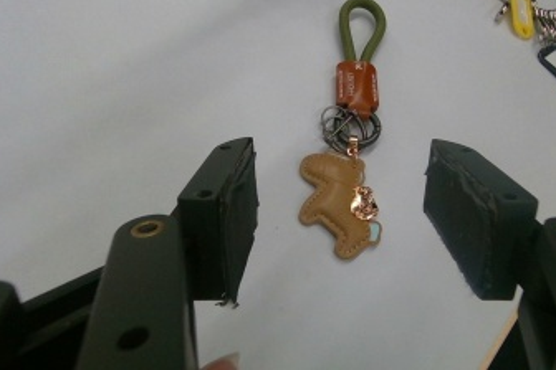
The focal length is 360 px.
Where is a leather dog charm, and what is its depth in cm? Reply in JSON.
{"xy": [338, 202], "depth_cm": 18.3}
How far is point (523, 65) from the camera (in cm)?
27.5
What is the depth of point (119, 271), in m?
0.063
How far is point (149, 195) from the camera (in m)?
0.170
